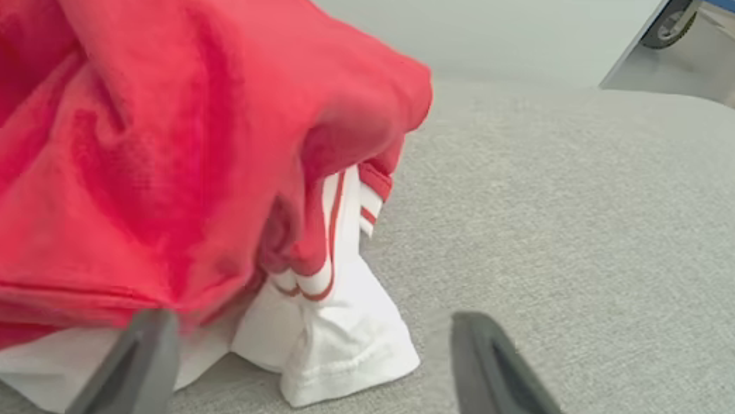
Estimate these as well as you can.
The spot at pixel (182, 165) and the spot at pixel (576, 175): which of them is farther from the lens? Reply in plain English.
Looks like the spot at pixel (576, 175).

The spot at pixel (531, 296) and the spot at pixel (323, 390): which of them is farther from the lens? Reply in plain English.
Looks like the spot at pixel (531, 296).

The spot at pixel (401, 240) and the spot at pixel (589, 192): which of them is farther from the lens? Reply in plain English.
Looks like the spot at pixel (589, 192).

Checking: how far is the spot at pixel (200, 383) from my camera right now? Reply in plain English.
Its depth is about 202 mm.

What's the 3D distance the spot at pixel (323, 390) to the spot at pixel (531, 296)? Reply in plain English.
Around 134 mm.

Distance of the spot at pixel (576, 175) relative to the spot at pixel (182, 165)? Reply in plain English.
My estimate is 359 mm.

